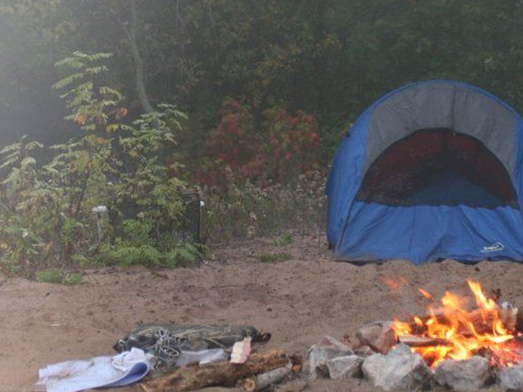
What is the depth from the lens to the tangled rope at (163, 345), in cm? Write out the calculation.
Edge pixels: (165, 328), (165, 369)
Actual span parallel to the image plane ≈ 24.2 cm
Span in the image = 369 − 328 = 41 px
Focal length ≈ 880 px
Depth = focal length × actual span ÷ span in the image = 880 × 24.2 ÷ 41 = 519.4 cm
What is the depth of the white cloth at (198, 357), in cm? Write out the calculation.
Edge pixels: (177, 359), (226, 355)
Actual span parallel to the image plane ≈ 28.7 cm
Span in the image = √((226 − 177)² + (359 − 355)²) = 49 px
Depth = focal length × actual span ÷ span in the image = 880 × 28.7 ÷ 49 = 515.4 cm
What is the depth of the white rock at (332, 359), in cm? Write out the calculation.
Edge pixels: (305, 358), (360, 358)
Actual span parallel to the image plane ≈ 29.5 cm
Span in the image = 360 − 305 = 55 px
Depth = focal length × actual span ÷ span in the image = 880 × 29.5 ÷ 55 = 472.0 cm
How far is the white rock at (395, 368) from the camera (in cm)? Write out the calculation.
Edge pixels: (366, 380), (422, 359)
Actual span parallel to the image plane ≈ 30.5 cm
Span in the image = √((422 − 366)² + (380 − 359)²) = 60 px
Depth = focal length × actual span ÷ span in the image = 880 × 30.5 ÷ 60 = 447.3 cm
